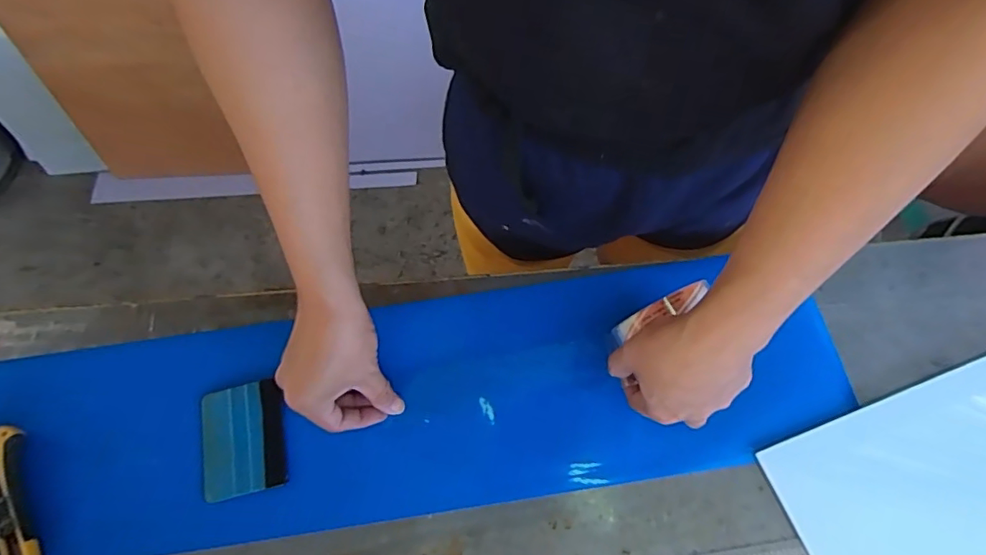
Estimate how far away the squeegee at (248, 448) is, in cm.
49.1
